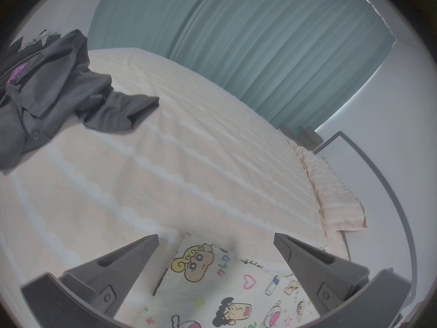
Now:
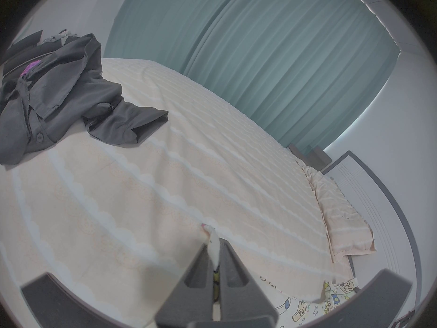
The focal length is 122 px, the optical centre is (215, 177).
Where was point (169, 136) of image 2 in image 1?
[162, 121]
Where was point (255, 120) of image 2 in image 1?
[245, 102]
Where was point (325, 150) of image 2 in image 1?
[316, 131]
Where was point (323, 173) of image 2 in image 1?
[314, 152]
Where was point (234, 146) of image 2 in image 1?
[225, 127]
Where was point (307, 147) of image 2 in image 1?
[298, 128]
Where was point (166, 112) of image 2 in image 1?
[157, 98]
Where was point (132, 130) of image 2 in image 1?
[127, 117]
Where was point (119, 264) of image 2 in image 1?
[126, 240]
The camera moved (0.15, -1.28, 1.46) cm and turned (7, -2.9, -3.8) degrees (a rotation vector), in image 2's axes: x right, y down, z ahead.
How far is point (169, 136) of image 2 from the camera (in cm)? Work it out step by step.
Same point in image 1: (162, 121)
Lens distortion: too large to triangulate
Estimated depth ≈ 24.5 cm
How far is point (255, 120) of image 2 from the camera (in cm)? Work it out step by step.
Same point in image 1: (245, 102)
Lens distortion: too large to triangulate
Estimated depth ≈ 117.8 cm
